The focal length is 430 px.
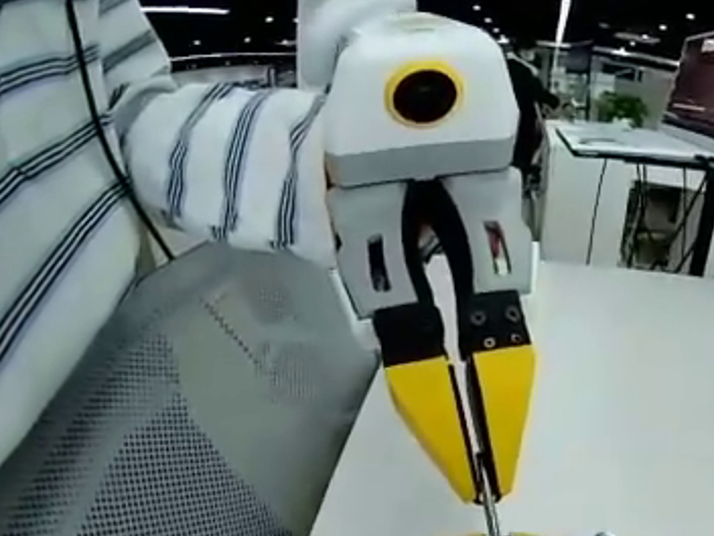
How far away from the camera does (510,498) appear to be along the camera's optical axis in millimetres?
229

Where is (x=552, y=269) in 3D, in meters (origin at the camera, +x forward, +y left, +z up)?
(0.528, -0.257, 0.004)

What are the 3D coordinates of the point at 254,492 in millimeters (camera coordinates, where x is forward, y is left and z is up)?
(261, 78, -146)

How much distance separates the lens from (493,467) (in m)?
0.112

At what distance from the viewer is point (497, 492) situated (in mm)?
109

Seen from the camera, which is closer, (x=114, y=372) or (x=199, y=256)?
(x=114, y=372)

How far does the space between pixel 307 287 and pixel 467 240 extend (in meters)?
0.227

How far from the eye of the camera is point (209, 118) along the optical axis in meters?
0.254

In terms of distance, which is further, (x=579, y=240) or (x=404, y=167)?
(x=579, y=240)

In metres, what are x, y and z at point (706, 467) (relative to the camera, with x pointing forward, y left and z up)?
(0.204, -0.243, -0.137)

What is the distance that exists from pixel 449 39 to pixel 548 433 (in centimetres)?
26.9

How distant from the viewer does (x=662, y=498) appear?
7.70 inches

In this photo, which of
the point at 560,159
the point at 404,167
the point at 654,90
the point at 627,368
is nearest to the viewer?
the point at 404,167

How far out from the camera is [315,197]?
241 millimetres

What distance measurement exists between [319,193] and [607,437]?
0.261 m

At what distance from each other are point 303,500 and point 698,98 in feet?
2.757

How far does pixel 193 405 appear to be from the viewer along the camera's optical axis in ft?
0.854

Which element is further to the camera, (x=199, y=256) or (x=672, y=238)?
(x=672, y=238)

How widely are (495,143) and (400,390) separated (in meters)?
0.101

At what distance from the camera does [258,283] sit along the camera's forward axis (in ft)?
1.101

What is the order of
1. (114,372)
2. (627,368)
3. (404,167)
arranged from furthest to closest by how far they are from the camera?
(627,368) > (114,372) > (404,167)

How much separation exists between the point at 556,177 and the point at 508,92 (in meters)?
1.986

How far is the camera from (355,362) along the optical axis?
37.5cm
